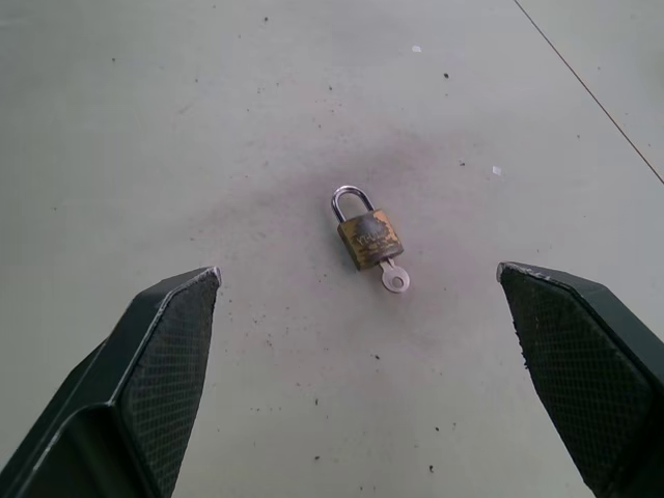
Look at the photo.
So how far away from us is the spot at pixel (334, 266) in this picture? 18.6 cm
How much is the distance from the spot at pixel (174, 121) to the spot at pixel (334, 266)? 11.2 cm
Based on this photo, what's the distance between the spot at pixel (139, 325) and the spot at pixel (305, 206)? 13.6 cm
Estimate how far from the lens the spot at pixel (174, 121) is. 20.9 cm
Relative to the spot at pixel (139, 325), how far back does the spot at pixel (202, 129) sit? 14.2 cm
